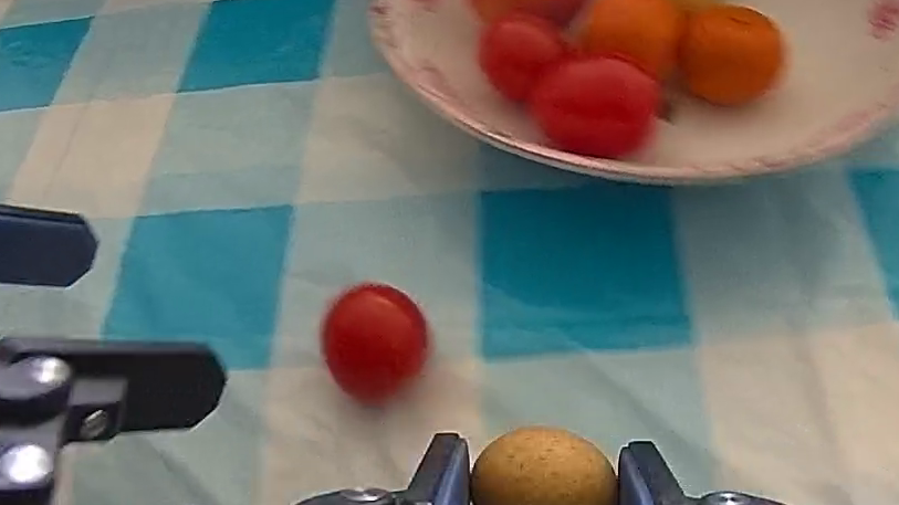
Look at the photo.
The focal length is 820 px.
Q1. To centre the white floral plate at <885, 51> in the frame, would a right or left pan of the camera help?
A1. right

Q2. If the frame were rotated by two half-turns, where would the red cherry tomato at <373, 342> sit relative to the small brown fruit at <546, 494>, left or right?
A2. left

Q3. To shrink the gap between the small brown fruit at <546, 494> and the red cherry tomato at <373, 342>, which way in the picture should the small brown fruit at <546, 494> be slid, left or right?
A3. left

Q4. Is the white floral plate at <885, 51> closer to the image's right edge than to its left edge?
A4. yes

